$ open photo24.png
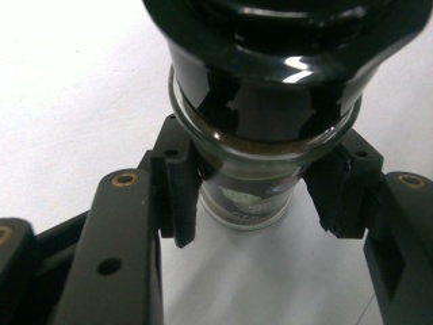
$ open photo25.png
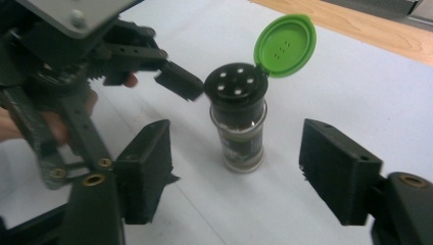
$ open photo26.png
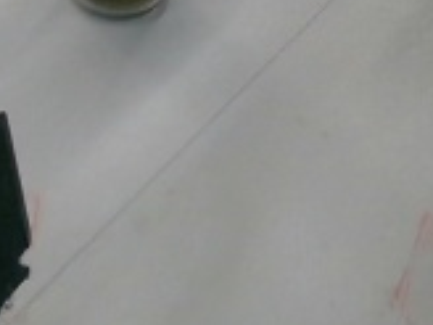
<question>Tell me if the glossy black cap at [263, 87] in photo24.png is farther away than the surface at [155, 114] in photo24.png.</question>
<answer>No</answer>
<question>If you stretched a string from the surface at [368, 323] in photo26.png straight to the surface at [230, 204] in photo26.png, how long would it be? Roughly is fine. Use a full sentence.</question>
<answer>The vector from the surface at [368, 323] in photo26.png to the surface at [230, 204] in photo26.png has a length of 0.06 metres.</answer>
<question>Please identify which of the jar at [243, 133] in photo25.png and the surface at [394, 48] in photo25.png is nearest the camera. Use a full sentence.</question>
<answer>Between the jar at [243, 133] in photo25.png and the surface at [394, 48] in photo25.png, the lens is nearest to the jar at [243, 133] in photo25.png.</answer>
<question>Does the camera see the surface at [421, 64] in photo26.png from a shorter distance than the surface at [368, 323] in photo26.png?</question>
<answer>No</answer>
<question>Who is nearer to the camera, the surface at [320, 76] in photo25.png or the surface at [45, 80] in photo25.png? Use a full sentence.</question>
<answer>Between the surface at [320, 76] in photo25.png and the surface at [45, 80] in photo25.png, the one more in the foreground is the surface at [45, 80] in photo25.png.</answer>
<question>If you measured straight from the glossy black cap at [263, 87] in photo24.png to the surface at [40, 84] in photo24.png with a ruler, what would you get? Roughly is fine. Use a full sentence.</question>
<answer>The actual distance between the glossy black cap at [263, 87] in photo24.png and the surface at [40, 84] in photo24.png is close to 0.17 metres.</answer>
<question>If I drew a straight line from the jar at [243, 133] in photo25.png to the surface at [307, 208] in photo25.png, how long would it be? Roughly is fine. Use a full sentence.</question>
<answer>The direct distance between the jar at [243, 133] in photo25.png and the surface at [307, 208] in photo25.png works out to 0.09 metres.</answer>
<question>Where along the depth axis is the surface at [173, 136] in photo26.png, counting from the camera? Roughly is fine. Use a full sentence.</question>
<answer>In camera coordinates, the surface at [173, 136] in photo26.png has a depth of 0.22 metres.</answer>
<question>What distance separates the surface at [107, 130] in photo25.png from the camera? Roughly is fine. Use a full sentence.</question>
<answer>The distance from the camera to the surface at [107, 130] in photo25.png comes out to 0.27 metres.</answer>
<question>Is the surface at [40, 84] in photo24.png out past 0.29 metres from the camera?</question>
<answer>No</answer>
